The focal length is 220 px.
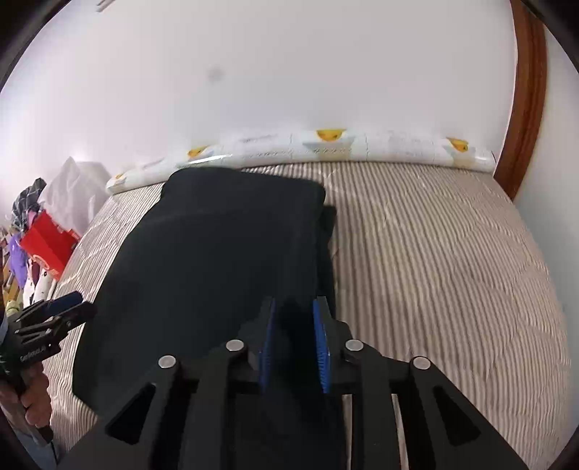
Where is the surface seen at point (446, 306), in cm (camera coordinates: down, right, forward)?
(5.8, 14.9, 17.7)

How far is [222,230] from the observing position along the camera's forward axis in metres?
0.196

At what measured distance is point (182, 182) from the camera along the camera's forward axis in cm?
28.0

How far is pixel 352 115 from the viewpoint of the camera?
317 mm

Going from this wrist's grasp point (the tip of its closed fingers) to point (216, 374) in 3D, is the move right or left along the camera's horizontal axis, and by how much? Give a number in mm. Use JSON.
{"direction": "left", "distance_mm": 25}

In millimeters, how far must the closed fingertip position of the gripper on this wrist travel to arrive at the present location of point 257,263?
51

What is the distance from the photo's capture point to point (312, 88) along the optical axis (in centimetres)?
29.1

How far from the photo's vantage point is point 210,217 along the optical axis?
8.26 inches

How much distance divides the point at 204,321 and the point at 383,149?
1.126 ft

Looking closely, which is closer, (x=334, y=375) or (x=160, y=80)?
(x=334, y=375)

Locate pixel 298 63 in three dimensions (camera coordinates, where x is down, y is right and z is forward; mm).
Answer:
(-277, 10, 261)

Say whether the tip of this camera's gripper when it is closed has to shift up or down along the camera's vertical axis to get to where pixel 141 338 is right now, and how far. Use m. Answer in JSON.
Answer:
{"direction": "down", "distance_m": 0.037}

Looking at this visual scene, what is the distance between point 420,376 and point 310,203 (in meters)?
0.171

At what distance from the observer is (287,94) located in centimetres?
30.2

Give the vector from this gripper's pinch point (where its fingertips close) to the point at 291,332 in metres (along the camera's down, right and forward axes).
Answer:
(0.017, -0.001, 0.002)

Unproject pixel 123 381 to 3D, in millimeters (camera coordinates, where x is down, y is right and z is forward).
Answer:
(110, -136, 119)

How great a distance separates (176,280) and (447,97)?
1.519 feet

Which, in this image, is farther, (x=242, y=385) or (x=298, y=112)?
(x=298, y=112)

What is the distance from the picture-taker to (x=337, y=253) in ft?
0.769

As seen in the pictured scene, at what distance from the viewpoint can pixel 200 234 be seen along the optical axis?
19.6 cm

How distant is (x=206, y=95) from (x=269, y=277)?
0.343m

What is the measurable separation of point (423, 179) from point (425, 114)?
12.3 centimetres

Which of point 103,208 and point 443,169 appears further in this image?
point 103,208

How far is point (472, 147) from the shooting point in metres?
0.289

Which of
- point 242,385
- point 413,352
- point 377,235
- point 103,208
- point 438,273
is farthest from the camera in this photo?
point 103,208

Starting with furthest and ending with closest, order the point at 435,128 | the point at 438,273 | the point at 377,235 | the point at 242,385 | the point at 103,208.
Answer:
the point at 103,208 > the point at 435,128 > the point at 377,235 > the point at 438,273 > the point at 242,385

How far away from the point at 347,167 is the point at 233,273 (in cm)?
26.2
